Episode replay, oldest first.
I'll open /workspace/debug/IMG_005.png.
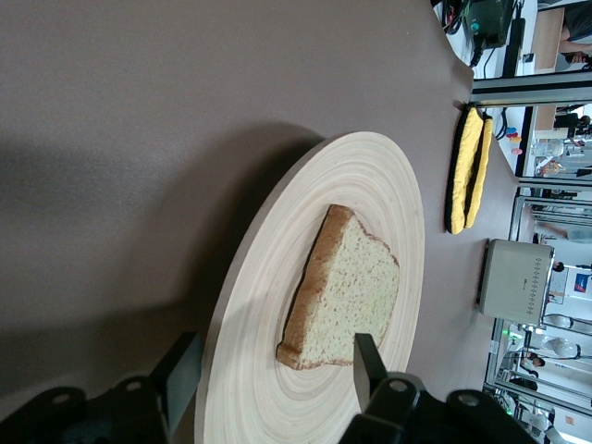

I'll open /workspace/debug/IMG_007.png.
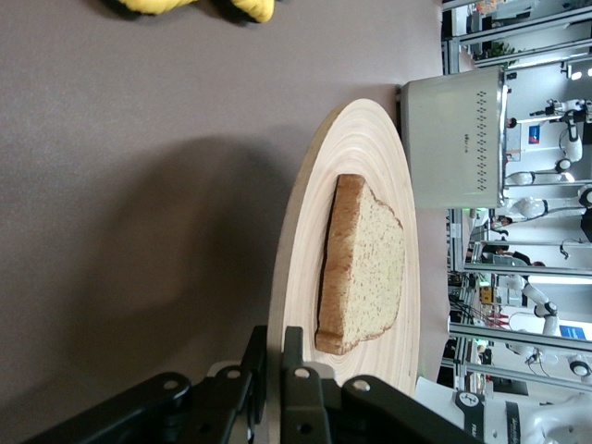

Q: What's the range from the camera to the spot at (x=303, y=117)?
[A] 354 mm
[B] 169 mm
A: A
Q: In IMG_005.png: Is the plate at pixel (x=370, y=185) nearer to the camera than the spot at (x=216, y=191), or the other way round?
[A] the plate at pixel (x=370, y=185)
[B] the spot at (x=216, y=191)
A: B
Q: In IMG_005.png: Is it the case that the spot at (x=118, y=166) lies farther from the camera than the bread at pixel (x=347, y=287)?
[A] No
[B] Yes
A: A
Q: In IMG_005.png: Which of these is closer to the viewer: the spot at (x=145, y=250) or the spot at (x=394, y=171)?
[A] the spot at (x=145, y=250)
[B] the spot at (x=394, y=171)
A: A
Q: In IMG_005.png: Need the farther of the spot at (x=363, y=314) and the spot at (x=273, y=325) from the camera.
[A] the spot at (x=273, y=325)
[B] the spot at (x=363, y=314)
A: B
